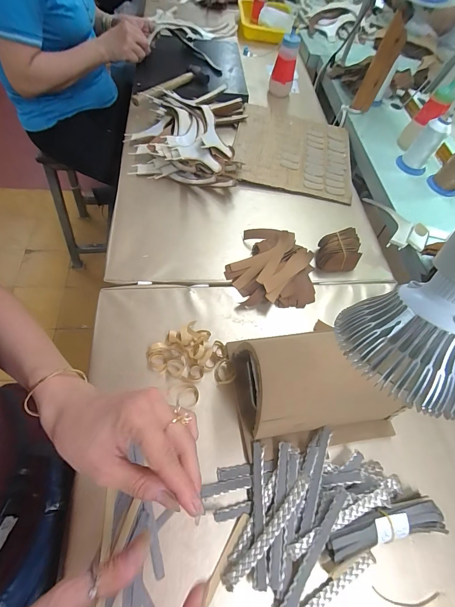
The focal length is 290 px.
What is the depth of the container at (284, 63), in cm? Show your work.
Edges: (293, 29), (279, 97)
Actual span ≈ 18.0 cm
Span in pixels = √((293 - 279)² + (97 - 29)²) = 69 px
Distance = focal length · actual span / span in pixels = 290 · 18.0 / 69 = 75.7 cm
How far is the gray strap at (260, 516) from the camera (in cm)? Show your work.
Edges: (257, 441), (261, 591)
Actual span ≈ 17.1 cm
Span in pixels = √((261 - 257)² + (591 - 441)²) = 150 px
Distance = focal length · actual span / span in pixels = 290 · 17.1 / 150 = 33.1 cm
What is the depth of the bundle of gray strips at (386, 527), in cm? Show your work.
Edges: (326, 545), (442, 513)
Actual span ≈ 13.9 cm
Span in pixels = √((442 - 326)² + (545 - 513)²) = 120 px
Distance = focal length · actual span / span in pixels = 290 · 13.9 / 120 = 33.6 cm
